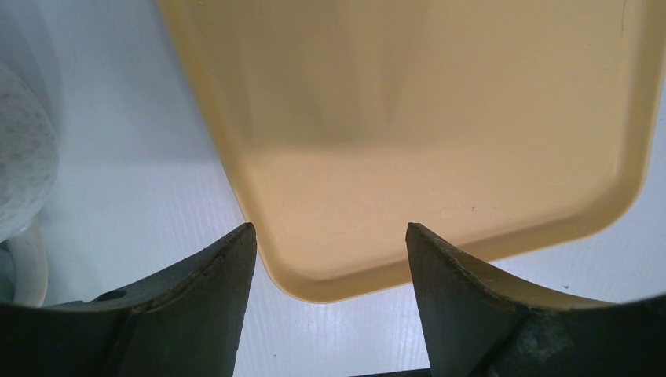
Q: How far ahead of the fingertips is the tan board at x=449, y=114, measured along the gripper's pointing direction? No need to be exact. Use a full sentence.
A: The approach depth from the fingertips to the tan board at x=449, y=114 is about 6 centimeters.
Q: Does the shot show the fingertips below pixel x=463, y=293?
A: Nope.
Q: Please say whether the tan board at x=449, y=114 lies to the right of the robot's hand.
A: Yep.
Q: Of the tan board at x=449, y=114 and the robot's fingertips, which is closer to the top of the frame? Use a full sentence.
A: The tan board at x=449, y=114 is nearer the top of the frame than the robot's fingertips.
